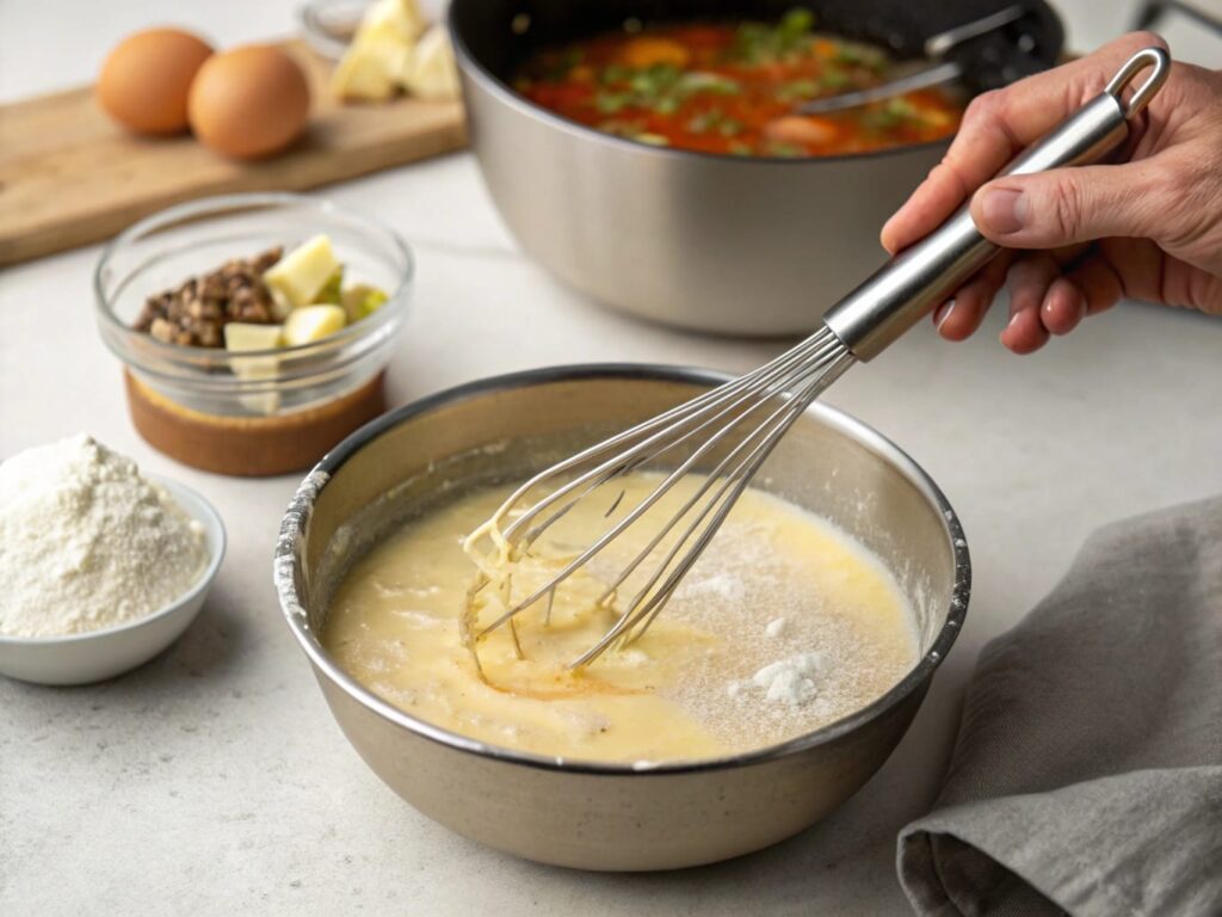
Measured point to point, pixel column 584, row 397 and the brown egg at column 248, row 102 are 258 mm apart.
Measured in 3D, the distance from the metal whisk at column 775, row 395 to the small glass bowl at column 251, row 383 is 196 mm.
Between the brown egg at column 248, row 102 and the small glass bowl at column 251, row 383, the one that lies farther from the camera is the brown egg.
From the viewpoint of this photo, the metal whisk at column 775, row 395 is 671 mm away.
